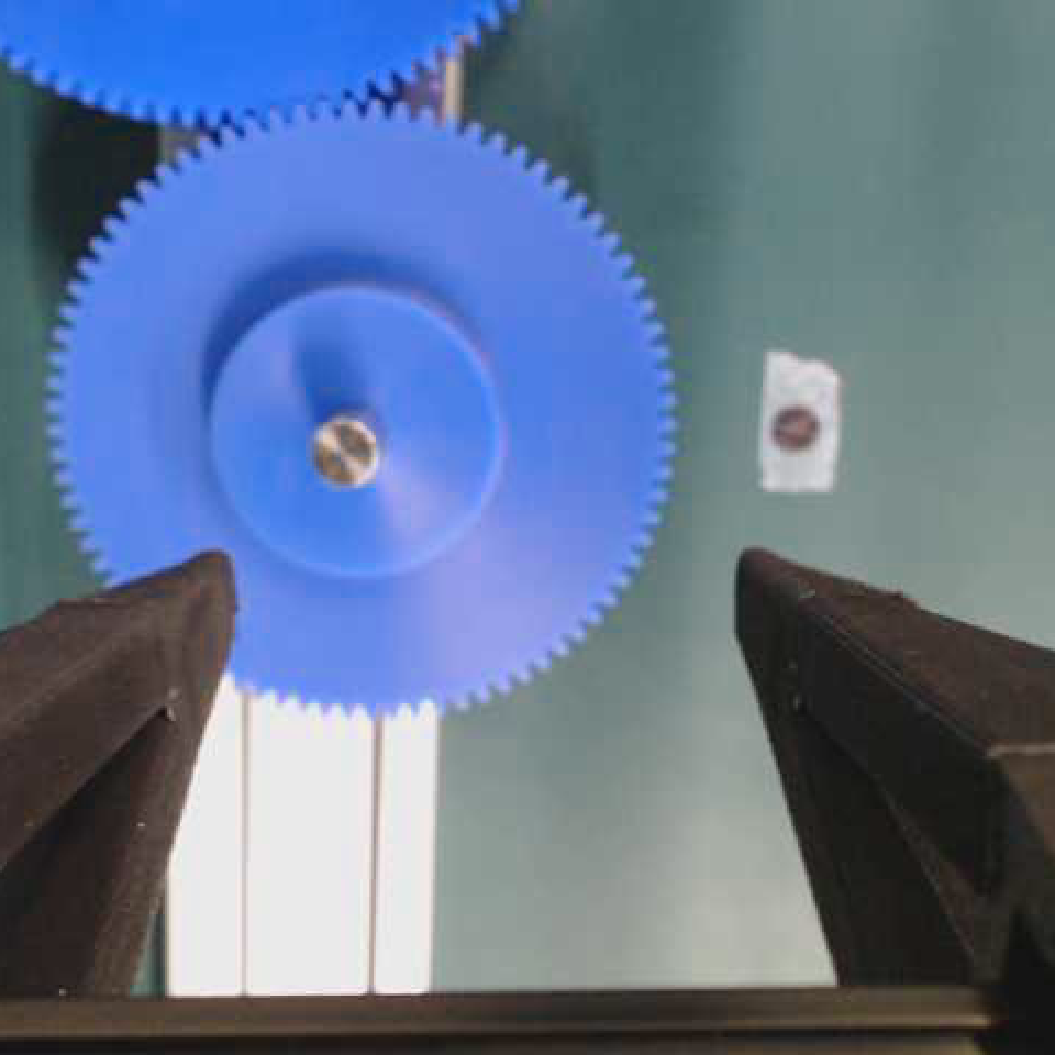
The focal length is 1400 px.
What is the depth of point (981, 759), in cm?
9.7
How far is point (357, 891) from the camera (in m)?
0.339
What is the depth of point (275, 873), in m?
0.338
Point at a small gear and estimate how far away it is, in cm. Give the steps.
Pixel: (363, 361)
Opposite edges: (55, 356), (668, 458)
Size in the image = √((668 − 55)² + (458 − 356)²) = 621 px
True size ≈ 12.3 cm
Distance from the camera = focal length × true size ÷ size in the image = 1400 × 12.3 ÷ 621 = 27.7 cm
